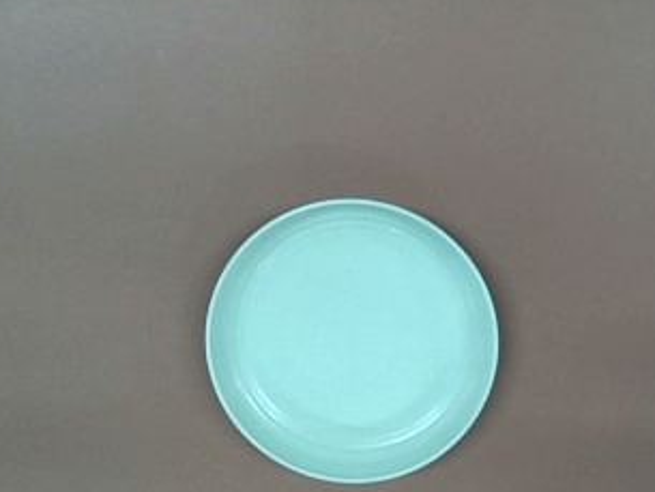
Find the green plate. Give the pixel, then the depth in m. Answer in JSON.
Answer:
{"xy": [351, 338], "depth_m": 0.581}

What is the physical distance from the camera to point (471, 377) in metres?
0.57

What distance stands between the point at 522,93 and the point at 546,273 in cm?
12.4

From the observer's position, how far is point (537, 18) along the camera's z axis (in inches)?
21.34

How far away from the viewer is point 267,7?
22.23 inches

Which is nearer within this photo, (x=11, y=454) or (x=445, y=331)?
(x=445, y=331)

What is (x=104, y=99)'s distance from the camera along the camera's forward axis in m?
0.59

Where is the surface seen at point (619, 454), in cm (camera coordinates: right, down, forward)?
(21.1, 15.1, 57.5)

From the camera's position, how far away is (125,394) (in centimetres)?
61.7

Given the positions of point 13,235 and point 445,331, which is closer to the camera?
point 445,331

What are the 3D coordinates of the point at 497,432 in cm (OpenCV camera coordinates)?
(12.2, 13.5, 58.5)

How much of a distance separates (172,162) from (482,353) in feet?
0.82

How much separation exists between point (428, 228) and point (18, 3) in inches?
12.29

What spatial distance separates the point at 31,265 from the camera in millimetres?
612

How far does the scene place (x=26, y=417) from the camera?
630 millimetres

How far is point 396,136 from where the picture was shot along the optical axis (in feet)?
1.85

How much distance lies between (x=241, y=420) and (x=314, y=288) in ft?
0.35
